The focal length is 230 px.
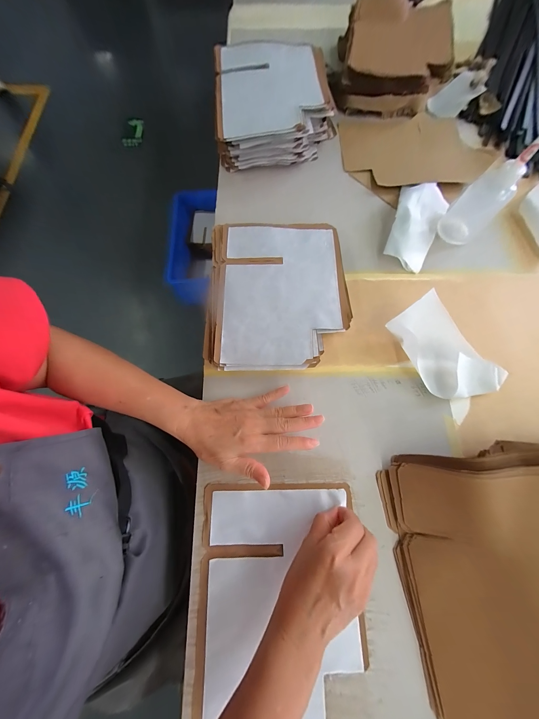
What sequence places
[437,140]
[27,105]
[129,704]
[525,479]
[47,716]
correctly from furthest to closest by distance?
[27,105] → [437,140] → [129,704] → [525,479] → [47,716]

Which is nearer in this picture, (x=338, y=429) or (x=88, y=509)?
(x=88, y=509)

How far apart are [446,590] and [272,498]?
0.713 feet

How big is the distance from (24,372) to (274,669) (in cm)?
36.3

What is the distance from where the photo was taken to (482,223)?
0.384 m

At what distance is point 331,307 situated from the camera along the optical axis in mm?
361

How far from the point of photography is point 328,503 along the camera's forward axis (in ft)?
1.004

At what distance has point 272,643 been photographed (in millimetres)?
221

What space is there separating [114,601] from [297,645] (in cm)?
16.9

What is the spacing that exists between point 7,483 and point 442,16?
0.972 metres

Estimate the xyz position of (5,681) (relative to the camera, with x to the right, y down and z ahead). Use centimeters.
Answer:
(-14.7, 17.8, 13.0)

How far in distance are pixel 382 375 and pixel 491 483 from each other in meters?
0.167

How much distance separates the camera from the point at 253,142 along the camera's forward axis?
0.404m

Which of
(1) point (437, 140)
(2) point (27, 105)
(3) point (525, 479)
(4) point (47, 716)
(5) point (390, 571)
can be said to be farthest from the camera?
(2) point (27, 105)

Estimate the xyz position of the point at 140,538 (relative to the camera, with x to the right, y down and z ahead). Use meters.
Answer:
(-0.150, 0.209, 0.275)

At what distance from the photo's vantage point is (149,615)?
0.960 ft

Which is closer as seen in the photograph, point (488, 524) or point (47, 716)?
point (47, 716)

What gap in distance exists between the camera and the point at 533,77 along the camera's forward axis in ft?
1.579

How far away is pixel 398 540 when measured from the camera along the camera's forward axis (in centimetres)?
29.9

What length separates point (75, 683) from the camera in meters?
0.175

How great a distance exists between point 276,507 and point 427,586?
194 millimetres

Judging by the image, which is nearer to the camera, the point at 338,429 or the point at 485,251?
the point at 338,429

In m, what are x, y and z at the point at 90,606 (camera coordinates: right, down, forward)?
(-0.147, 0.203, 0.194)
